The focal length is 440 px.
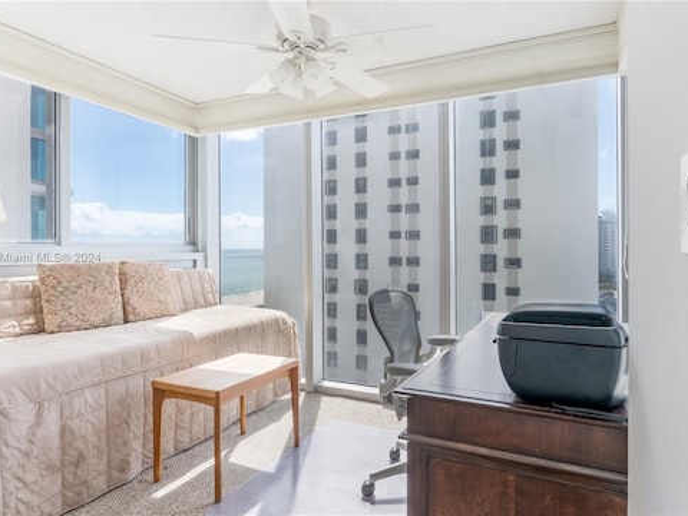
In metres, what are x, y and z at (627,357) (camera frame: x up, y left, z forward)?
(-0.23, -0.66, 0.97)

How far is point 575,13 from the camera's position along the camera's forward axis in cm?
248

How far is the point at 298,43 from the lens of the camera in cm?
226

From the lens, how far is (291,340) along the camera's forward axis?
373 cm

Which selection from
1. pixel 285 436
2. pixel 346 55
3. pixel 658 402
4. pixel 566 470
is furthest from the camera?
pixel 285 436

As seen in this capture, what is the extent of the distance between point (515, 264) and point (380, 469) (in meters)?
1.68

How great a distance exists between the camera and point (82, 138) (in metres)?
3.62

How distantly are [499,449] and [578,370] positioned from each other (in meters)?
0.28

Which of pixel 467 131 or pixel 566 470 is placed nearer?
pixel 566 470

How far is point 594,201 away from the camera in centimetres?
281

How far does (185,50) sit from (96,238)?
1.70 m

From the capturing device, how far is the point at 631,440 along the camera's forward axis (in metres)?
0.81

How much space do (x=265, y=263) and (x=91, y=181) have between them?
1.55 meters

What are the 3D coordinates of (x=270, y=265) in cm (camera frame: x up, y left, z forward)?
(-7, 68, 418)

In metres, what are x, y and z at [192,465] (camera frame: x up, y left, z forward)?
(-1.18, 0.86, 2.56)

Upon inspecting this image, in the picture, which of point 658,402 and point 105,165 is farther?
point 105,165

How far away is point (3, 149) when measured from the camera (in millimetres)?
3165

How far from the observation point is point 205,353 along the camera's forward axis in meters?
2.97

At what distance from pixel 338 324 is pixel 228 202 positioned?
5.89ft

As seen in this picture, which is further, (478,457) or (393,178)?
(393,178)

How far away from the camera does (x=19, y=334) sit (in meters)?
2.84

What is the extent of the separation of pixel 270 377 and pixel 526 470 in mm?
1775

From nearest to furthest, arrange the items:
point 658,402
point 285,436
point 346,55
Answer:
point 658,402, point 346,55, point 285,436
